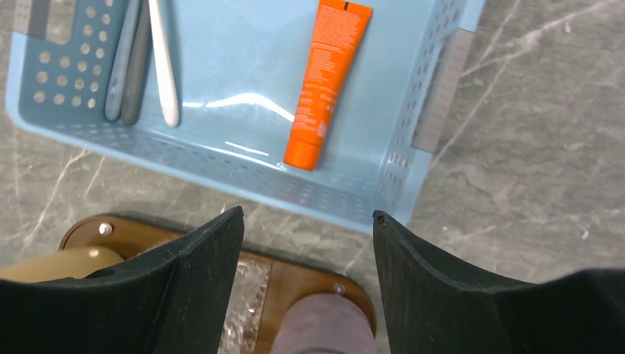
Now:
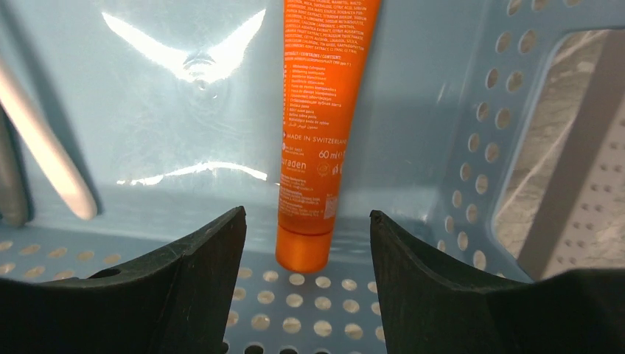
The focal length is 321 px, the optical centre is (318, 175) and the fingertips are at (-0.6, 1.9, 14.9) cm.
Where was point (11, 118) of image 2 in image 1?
[152, 41]
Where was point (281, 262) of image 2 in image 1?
[286, 162]
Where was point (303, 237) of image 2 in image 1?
[303, 143]
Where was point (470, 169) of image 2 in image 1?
[407, 120]
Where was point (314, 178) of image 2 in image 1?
[315, 108]
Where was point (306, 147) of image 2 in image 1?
[314, 91]
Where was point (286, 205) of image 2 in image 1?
[296, 124]
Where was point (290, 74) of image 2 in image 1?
[312, 53]
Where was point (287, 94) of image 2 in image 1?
[309, 63]
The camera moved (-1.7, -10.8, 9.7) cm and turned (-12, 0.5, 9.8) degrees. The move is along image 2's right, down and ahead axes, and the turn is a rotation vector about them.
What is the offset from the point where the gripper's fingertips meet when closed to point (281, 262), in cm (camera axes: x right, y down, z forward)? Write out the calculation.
Match in image 1: (286, 162)
Lens distortion: small
Corrected for the turn = (286, 162) rotated by (12, -0.5, -9.8) degrees = (275, 100)
Disparity in y = 100 - 262 = -162 px
Pixels from centre = 100 - 175 = -75 px
Depth = (focal length × move down - pixels from centre × move ahead) / disparity = (321 × (-10.8) - (-75) × 9.7) / (-162) = (-3466.8 - (-727.5)) / (-162) = -2739.3 / (-162) = 16.9 cm
Right of the camera = (x - centre x) × depth / focal length = (281 - 318) × 16.9 / 321 = -1.9 cm
Down from the camera = (y - centre y) × depth / focal length = (262 - 175) × 16.9 / 321 = 4.6 cm
Offset = (right, down, depth) - fingertips = (-1.9, 4.6, 16.9) - (-0.6, 1.9, 14.9) = (-1.3, 2.7, 2.0) cm
Between the fingers? no
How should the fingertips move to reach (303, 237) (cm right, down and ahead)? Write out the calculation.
Match in image 1: (303, 143)
Lens distortion: small
Corrected for the turn = (303, 143) rotated by (12, -0.5, -9.8) degrees = (288, 76)
Disparity in y = 76 - 237 = -161 px
Pixels from centre = 76 - 175 = -99 px
Depth = (focal length × move down - pixels from centre × move ahead) / disparity = (321 × (-10.8) - (-99) × 9.7) / (-161) = (-3466.8 - (-960.3)) / (-161) = -2506.5 / (-161) = 15.6 cm
Right of the camera = (x - centre x) × depth / focal length = (303 - 318) × 15.6 / 321 = -0.7 cm
Down from the camera = (y - centre y) × depth / focal length = (237 - 175) × 15.6 / 321 = 3.0 cm
Offset = (right, down, depth) - fingertips = (-0.7, 3.0, 15.6) - (-0.6, 1.9, 14.9) = (-0.1, 1.1, 0.7) cm
Between the fingers? maybe
